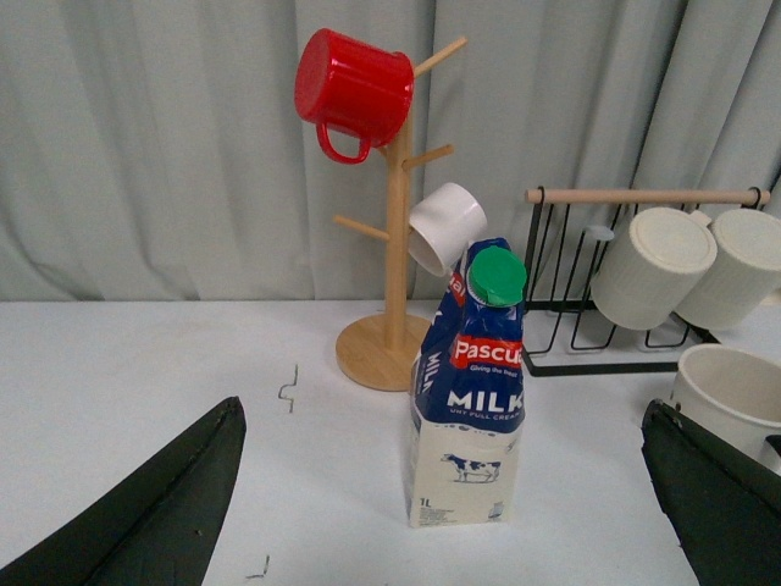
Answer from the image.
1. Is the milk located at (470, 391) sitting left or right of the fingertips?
Right.
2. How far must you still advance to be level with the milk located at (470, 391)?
Around 13.5 cm.
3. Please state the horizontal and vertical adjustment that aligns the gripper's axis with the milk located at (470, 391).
Right: 3.6 cm, then down: 11.2 cm.
